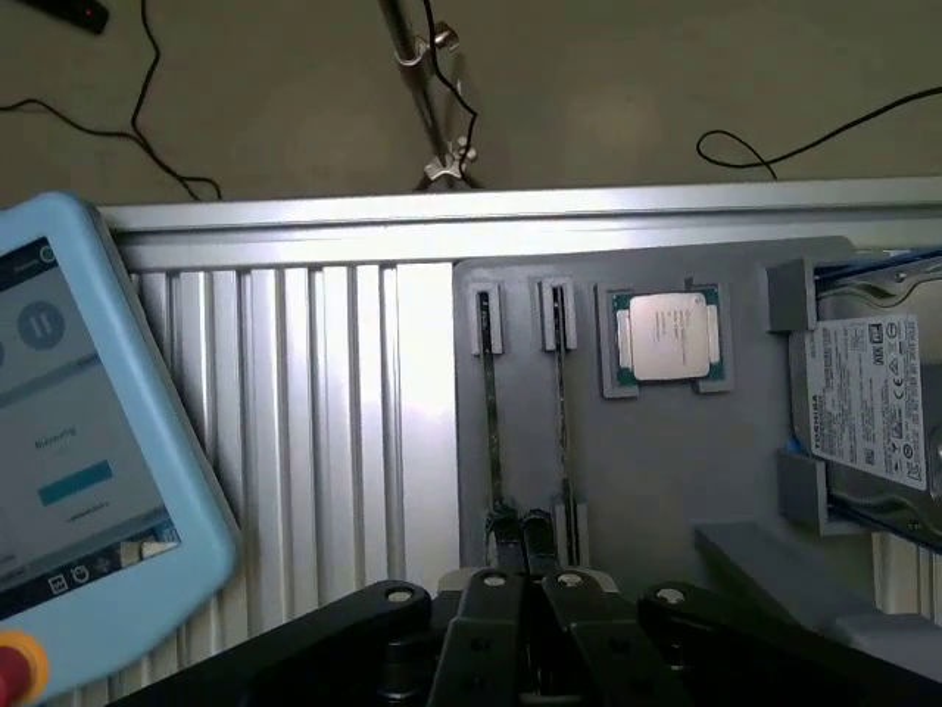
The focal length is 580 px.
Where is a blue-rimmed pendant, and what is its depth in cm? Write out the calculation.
Pixel: (74, 442)
Edges: (119, 255), (119, 669)
Size in the image = 669 - 255 = 414 px
Actual size ~ 20.6 cm
Distance from the camera = focal length * actual size / size in the image = 580 * 20.6 / 414 = 28.9 cm
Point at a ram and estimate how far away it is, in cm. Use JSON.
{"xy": [492, 427], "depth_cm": 29.7}
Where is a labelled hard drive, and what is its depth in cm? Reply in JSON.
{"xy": [869, 398], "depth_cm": 22.5}
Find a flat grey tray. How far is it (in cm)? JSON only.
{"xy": [677, 472], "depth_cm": 29.6}
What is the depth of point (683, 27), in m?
1.182
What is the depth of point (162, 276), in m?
0.316
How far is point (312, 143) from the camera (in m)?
1.207
